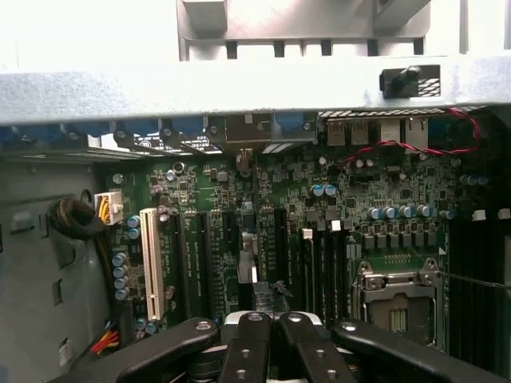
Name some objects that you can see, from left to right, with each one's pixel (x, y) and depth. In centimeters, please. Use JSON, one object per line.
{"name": "black cable bundle", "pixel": [73, 219], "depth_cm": 19.0}
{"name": "metal bracket", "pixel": [215, 128], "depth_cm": 13.8}
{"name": "metal bracket", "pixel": [230, 20], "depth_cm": 25.6}
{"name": "metal bracket", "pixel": [247, 130], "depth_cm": 13.5}
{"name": "green motherboard", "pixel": [330, 236], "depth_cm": 24.9}
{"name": "metal bracket", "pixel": [365, 267], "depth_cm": 25.7}
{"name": "metal bracket", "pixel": [409, 290], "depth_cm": 25.4}
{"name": "metal bracket", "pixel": [428, 274], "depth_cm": 25.5}

